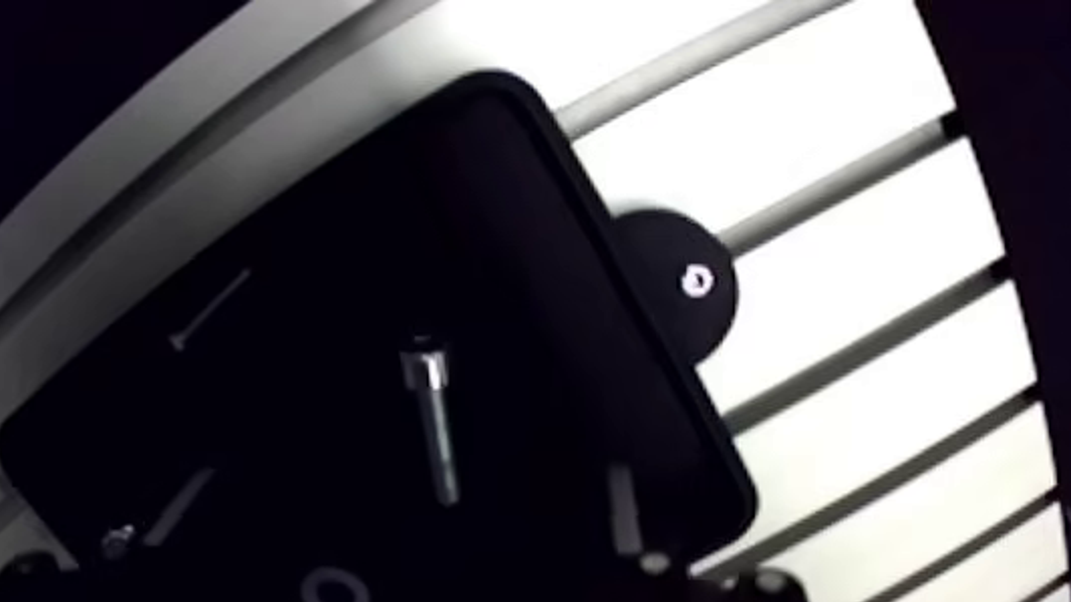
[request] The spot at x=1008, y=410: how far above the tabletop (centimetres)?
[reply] 0.0
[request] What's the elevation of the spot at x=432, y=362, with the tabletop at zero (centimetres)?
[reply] 1.7
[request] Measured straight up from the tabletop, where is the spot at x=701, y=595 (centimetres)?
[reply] 10.3
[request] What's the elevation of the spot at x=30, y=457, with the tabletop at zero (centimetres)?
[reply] 1.5
